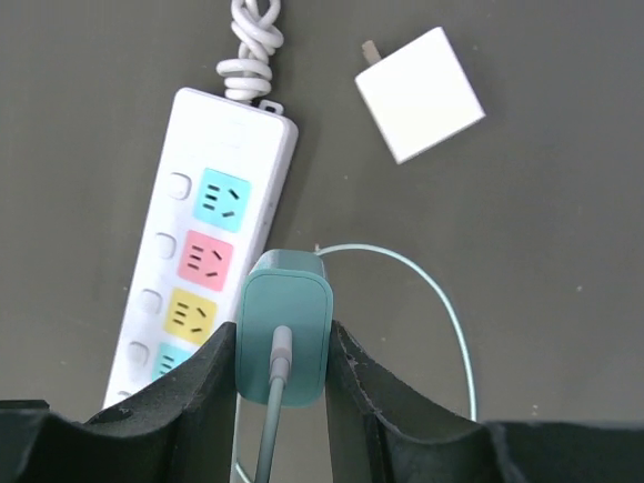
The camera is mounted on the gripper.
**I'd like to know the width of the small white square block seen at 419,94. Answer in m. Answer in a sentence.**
To fit around the small white square block seen at 419,94, the fingers should spread 0.053 metres.

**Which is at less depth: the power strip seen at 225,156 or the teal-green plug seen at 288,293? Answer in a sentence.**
In this photo, of the power strip seen at 225,156 and the teal-green plug seen at 288,293, the one closer to the camera is the teal-green plug.

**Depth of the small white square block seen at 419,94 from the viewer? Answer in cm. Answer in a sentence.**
The small white square block seen at 419,94 has a depth from the camera of 24.1 centimetres.

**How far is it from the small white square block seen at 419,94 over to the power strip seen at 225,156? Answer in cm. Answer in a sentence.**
The small white square block seen at 419,94 and the power strip seen at 225,156 sit about 12.0 centimetres from each other.

